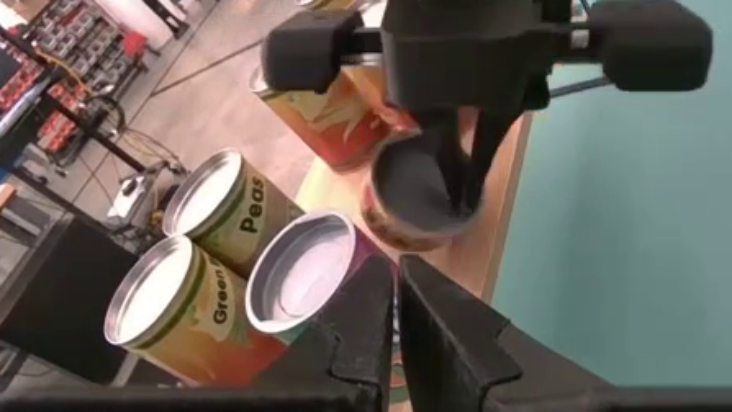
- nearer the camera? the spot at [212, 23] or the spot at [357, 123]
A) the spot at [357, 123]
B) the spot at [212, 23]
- A)
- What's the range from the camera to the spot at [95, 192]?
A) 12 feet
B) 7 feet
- A)
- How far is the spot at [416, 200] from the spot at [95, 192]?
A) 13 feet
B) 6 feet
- A)
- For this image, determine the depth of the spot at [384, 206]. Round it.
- 1 foot.
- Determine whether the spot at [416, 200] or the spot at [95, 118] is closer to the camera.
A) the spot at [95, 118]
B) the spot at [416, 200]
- B)
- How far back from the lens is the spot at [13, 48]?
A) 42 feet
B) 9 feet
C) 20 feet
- B)
